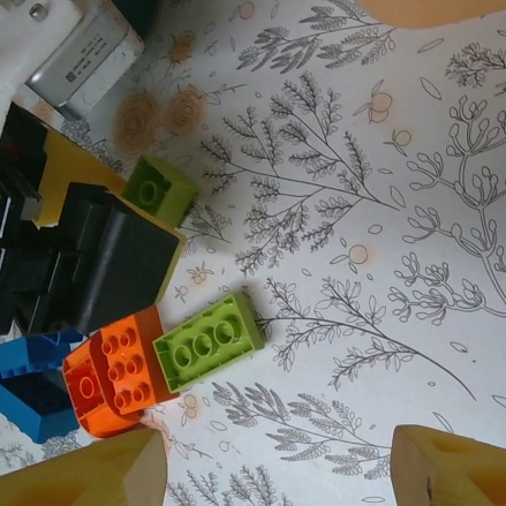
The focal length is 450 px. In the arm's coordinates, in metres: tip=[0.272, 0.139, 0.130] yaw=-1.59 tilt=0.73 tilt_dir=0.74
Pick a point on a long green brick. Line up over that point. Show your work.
Long green brick: pixel (209, 339)
Spot straight below the gripper: (420, 371)
Error right in the picture ~ -0.105 m
Error up in the picture ~ 0.013 m
Picture right, in the arm's axes = (cos(yaw), sin(yaw)) = (cos(-1.59), sin(-1.59)) = (-0.019, -1.000)
Picture up, in the arm's axes = (-sin(yaw), cos(yaw)) = (1.000, -0.019)
Move = error right * picture right + error up * picture up = -0.105 * (-0.019, -1.000) + 0.013 * (1.000, -0.019) = (0.015, 0.105) m
Goal = tip + move = (0.272, 0.139) + (0.015, 0.105) = (0.287, 0.244) m
Distance to move = sqrt(0.015**2 + 0.105**2) = 0.106 m
Lined up to begin with (within 0.02 m)? 0.106 >= 0.02, so no
